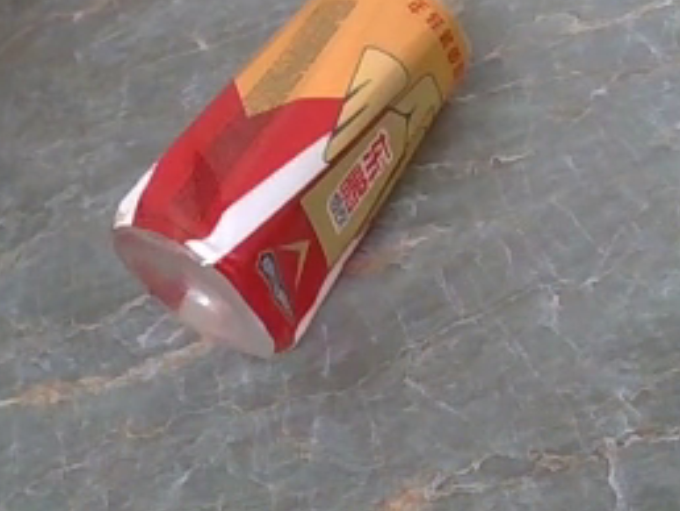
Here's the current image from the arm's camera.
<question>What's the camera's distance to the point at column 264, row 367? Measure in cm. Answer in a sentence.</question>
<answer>The point at column 264, row 367 lies at roughly 36.6 centimeters from the camera.</answer>
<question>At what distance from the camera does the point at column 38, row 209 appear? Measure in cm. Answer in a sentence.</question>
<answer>From where the picture was taken, the point at column 38, row 209 is about 48.3 centimeters away.</answer>
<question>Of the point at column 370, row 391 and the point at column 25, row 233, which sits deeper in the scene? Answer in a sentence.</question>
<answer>From the camera's viewpoint, the farther of the point at column 370, row 391 and the point at column 25, row 233 is the point at column 25, row 233.</answer>
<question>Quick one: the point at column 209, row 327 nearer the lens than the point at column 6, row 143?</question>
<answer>Yes</answer>
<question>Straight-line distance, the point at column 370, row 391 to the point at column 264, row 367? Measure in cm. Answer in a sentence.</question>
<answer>Between the point at column 370, row 391 and the point at column 264, row 367, the distance is 4.4 centimeters.</answer>
